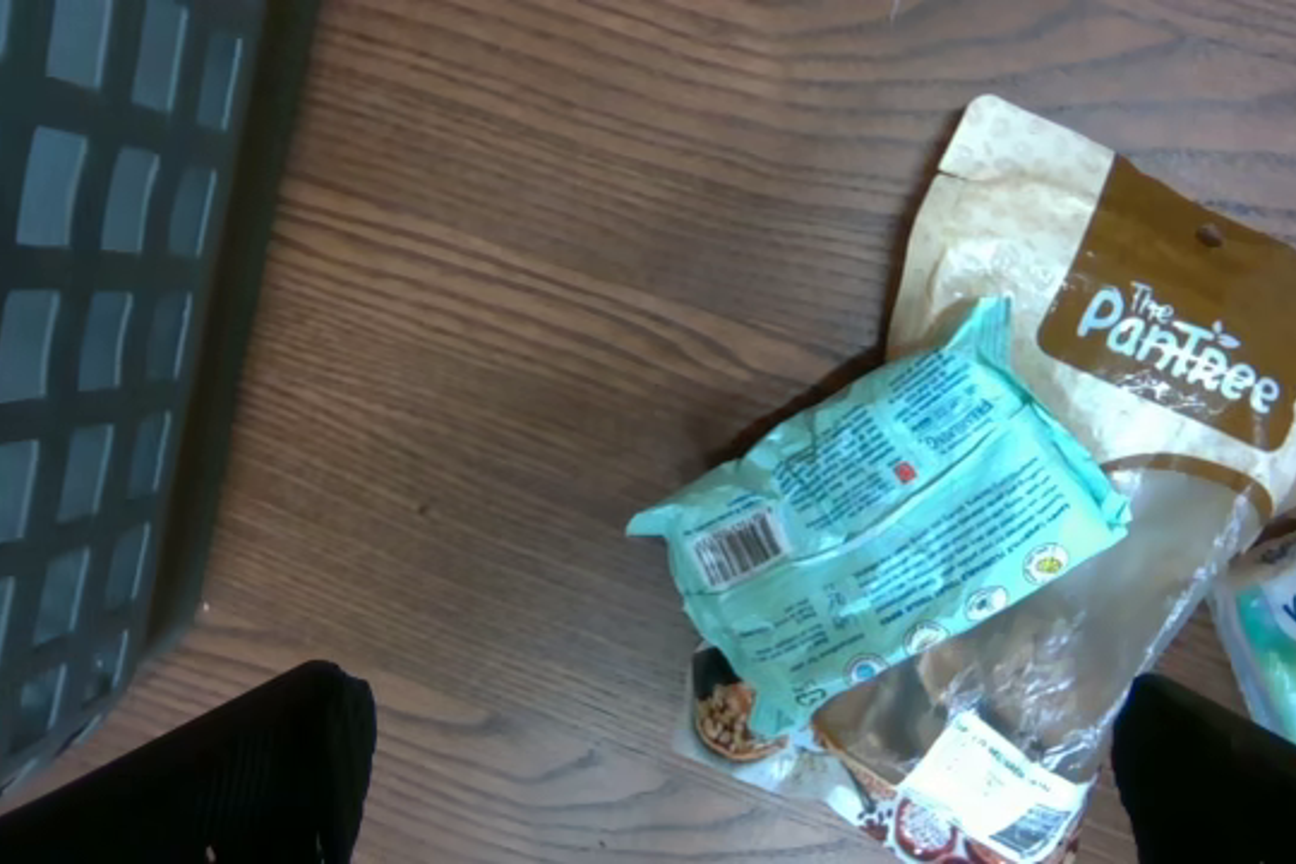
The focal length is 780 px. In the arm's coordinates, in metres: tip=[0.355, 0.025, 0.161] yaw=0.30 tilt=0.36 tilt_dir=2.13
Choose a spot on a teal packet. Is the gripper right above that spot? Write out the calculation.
Teal packet: pixel (915, 502)
Going straight down, the gripper lands at: (775, 500)
Offset right in the picture ≈ 0.039 m
Offset up in the picture ≈ 0.002 m
Picture right, in the arm's axes = (cos(yaw), sin(yaw)) = (cos(0.30), sin(0.30)) = (0.955, 0.296)
Picture up, in the arm's axes = (-sin(yaw), cos(yaw)) = (-0.296, 0.955)
Move = offset right × picture right + offset up × picture up = 0.039 × (0.955, 0.296) + 0.002 × (-0.296, 0.955) = (0.037, 0.013) m
New position = tip + move = (0.355, 0.025) + (0.037, 0.013) = (0.392, 0.038) m
Length of the move = √(0.037² + 0.013²) = 0.039 m
Lined up (within 0.02 m)? 0.039 ≥ 0.02, so no
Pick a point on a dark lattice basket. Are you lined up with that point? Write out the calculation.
Dark lattice basket: pixel (133, 94)
Going straight down, the gripper lands at: (775, 500)
Offset right in the picture ≈ -0.152 m
Offset up in the picture ≈ 0.103 m
Picture right, in the arm's axes = (cos(yaw), sin(yaw)) = (cos(0.30), sin(0.30)) = (0.955, 0.296)
Picture up, in the arm's axes = (-sin(yaw), cos(yaw)) = (-0.296, 0.955)
Move = offset right × picture right + offset up × picture up = -0.152 × (0.955, 0.296) + 0.103 × (-0.296, 0.955) = (-0.176, 0.053) m
New position = tip + move = (0.355, 0.025) + (-0.176, 0.053) = (0.179, 0.078) m
Length of the move = √((-0.176)² + 0.053²) = 0.184 m
Lined up (within 0.02 m)? 0.184 ≥ 0.02, so no
